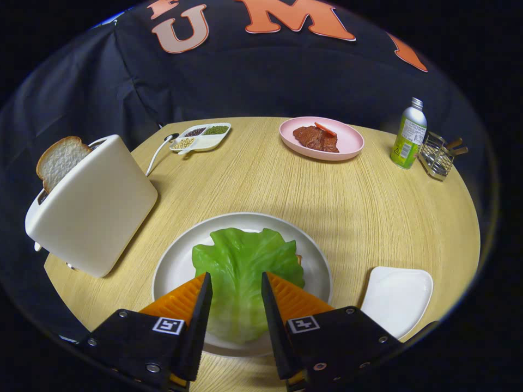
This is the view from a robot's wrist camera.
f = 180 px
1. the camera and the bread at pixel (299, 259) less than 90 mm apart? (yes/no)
no
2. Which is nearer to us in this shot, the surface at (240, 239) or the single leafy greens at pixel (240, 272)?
the single leafy greens at pixel (240, 272)
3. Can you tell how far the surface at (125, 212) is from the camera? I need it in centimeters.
approximately 22.1 cm
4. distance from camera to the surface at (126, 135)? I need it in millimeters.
approximately 743 mm
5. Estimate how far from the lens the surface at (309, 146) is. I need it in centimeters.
approximately 36.3 cm
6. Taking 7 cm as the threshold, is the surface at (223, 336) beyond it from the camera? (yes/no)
yes
